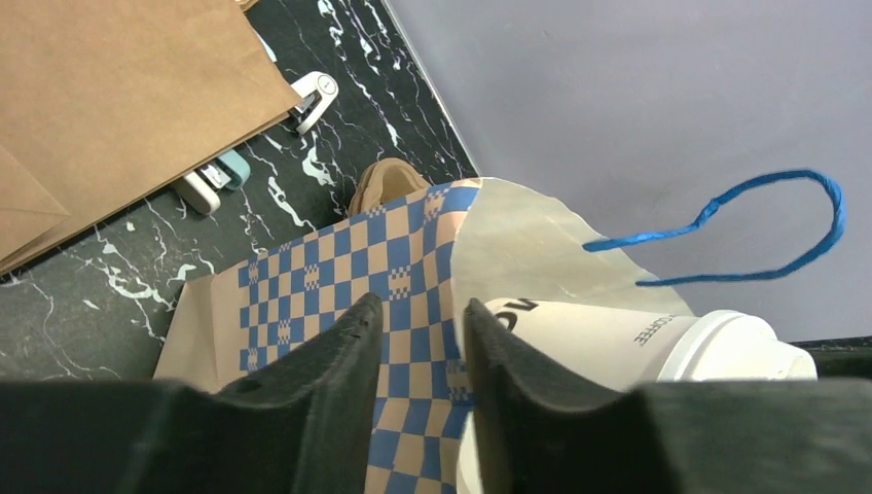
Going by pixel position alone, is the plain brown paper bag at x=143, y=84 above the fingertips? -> yes
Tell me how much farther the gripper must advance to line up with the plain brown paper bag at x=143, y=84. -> ~19.4 centimetres
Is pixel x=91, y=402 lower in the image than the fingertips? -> yes
